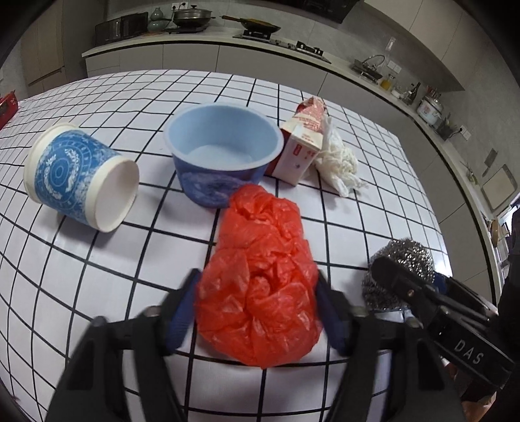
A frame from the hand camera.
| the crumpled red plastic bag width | 5.6 centimetres |
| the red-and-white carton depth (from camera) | 14.4 centimetres |
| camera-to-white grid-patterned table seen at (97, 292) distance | 9.9 centimetres |
